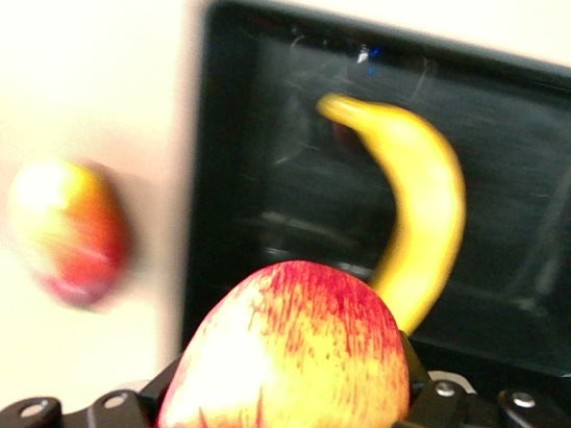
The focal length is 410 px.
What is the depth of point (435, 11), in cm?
25.0
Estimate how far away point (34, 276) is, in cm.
37.1
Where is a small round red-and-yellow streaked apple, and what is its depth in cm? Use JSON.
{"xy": [289, 362], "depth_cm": 9.1}
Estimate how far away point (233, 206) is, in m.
0.307
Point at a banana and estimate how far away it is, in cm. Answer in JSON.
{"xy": [423, 205], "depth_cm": 25.9}
